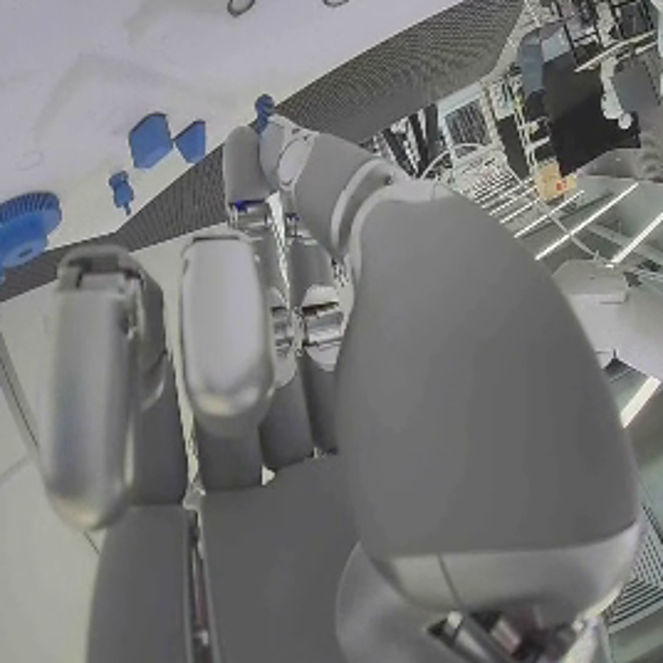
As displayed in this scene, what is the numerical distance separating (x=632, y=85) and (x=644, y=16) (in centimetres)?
40.4

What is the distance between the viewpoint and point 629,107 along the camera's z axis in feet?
4.522

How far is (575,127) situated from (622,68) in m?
0.660

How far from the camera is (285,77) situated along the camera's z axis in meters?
0.189

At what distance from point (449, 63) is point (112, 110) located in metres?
0.363

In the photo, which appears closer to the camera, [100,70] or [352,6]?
[100,70]

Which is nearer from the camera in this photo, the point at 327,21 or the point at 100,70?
the point at 100,70

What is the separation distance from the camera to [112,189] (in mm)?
187

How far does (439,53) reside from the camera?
0.283 m

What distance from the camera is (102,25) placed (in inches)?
3.17

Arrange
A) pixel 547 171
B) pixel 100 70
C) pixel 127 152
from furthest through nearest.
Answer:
1. pixel 547 171
2. pixel 127 152
3. pixel 100 70

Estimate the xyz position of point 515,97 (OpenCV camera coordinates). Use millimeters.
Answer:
(1794, -1786, 2568)

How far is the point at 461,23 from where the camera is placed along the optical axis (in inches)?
8.93

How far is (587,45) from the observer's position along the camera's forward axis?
1441 mm

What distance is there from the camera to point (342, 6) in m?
0.137

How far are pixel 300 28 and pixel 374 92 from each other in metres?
0.220

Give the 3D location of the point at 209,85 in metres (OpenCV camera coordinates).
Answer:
(-0.069, -0.102, 0.153)
